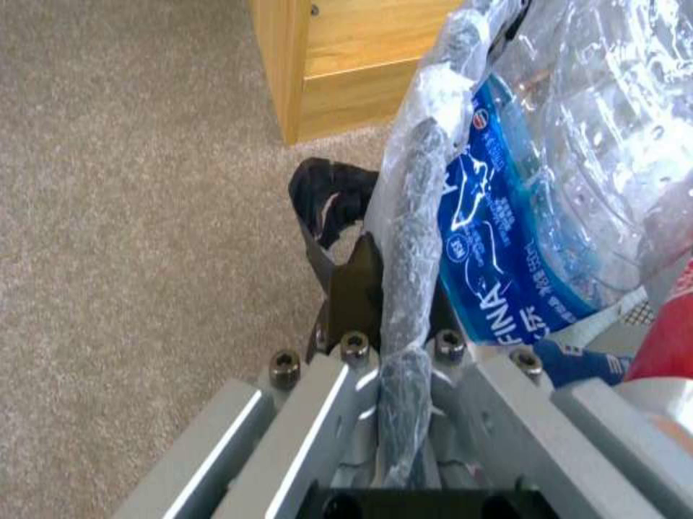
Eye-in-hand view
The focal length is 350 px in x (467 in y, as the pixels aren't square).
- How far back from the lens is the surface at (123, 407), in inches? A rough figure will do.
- 14 inches
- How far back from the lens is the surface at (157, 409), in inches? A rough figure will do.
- 14 inches
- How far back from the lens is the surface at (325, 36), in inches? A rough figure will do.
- 18 inches
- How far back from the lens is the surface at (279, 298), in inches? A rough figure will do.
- 16 inches
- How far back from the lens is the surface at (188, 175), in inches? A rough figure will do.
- 17 inches
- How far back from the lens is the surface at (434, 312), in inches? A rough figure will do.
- 4 inches
